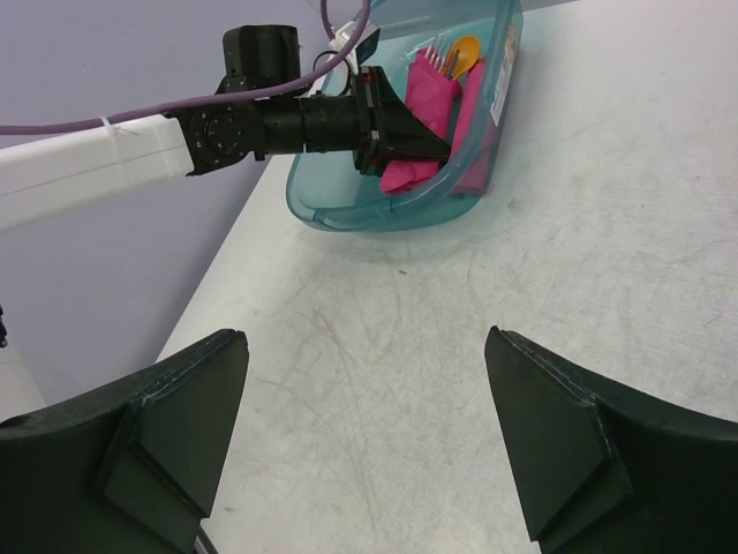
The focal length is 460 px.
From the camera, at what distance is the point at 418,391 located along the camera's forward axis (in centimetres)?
40.5

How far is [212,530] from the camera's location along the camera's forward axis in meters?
0.49

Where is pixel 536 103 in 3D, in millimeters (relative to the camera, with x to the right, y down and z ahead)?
(176, -178, 466)

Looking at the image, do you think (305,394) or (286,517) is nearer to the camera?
(286,517)

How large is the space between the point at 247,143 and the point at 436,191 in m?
0.18

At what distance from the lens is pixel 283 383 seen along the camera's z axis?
518mm

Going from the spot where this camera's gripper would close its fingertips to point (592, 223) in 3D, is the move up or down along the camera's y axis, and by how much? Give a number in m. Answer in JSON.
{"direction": "up", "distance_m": 0.062}

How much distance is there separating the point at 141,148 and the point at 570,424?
0.39 m

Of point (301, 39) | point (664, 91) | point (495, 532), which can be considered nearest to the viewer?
point (495, 532)

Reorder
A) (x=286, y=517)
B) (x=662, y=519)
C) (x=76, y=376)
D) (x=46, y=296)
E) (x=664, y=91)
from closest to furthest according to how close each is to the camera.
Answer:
(x=662, y=519), (x=664, y=91), (x=286, y=517), (x=46, y=296), (x=76, y=376)

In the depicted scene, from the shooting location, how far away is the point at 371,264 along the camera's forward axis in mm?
513

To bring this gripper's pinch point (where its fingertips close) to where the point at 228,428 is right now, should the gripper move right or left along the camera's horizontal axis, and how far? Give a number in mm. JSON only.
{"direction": "left", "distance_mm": 37}

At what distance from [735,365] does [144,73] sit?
744 mm

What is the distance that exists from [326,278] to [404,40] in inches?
14.70

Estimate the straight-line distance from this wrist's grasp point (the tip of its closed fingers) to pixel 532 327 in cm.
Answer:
25.7

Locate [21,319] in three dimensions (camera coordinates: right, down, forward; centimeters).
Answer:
(-47.7, 6.0, 62.0)

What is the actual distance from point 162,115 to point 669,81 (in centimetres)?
43.3

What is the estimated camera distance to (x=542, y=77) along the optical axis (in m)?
0.48

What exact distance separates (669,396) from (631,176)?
18.0cm

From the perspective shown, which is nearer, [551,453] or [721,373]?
[551,453]

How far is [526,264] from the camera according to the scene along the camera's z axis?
0.39 metres

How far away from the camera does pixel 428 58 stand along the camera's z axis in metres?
0.53

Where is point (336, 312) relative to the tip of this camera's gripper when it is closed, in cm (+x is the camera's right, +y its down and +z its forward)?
(-3.2, 2.3, 36.5)

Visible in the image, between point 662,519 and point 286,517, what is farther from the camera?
point 286,517

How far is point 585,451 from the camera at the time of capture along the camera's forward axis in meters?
0.08

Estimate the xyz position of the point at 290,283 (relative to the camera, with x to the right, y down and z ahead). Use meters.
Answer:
(-0.100, 0.010, 0.593)

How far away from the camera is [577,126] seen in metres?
0.42
